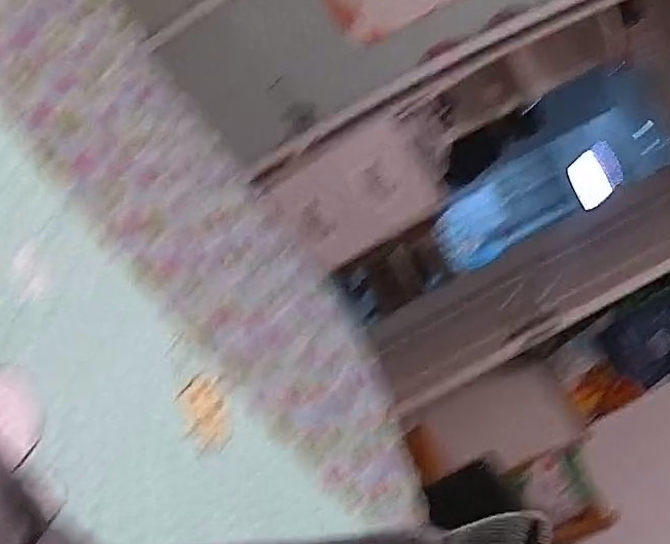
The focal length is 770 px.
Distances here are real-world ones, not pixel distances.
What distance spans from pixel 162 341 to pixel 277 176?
5.732 feet

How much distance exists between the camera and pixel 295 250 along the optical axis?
160.5 centimetres

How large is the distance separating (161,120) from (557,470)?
5.949 ft

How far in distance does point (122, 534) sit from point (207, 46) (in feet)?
6.490

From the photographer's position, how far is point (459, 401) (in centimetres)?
306.6

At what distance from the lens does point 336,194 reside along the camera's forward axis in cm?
254.6

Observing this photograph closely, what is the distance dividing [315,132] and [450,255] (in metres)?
2.324

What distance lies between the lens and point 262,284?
1284mm

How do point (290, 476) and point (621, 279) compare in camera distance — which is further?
point (621, 279)

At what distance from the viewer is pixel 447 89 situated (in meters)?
2.708

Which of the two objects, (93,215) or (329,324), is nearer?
(93,215)

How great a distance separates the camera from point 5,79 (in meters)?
0.797

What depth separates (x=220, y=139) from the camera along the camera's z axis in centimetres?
246.0

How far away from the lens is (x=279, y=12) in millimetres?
2272

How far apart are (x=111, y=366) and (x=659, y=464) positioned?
223.0 centimetres

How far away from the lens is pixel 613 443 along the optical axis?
257.5 centimetres

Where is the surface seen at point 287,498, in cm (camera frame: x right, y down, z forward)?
(-5.8, 25.9, 86.2)

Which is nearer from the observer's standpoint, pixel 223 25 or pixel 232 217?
pixel 232 217

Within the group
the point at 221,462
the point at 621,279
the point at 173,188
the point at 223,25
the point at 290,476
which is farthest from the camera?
the point at 621,279

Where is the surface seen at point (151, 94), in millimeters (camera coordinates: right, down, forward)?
(-316, -312, 1271)

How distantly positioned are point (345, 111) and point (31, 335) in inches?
78.26

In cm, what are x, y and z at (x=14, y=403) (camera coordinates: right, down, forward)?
(-23.5, 8.5, 51.9)

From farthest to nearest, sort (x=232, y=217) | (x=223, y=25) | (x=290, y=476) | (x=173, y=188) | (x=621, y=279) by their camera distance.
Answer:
(x=621, y=279)
(x=223, y=25)
(x=232, y=217)
(x=173, y=188)
(x=290, y=476)
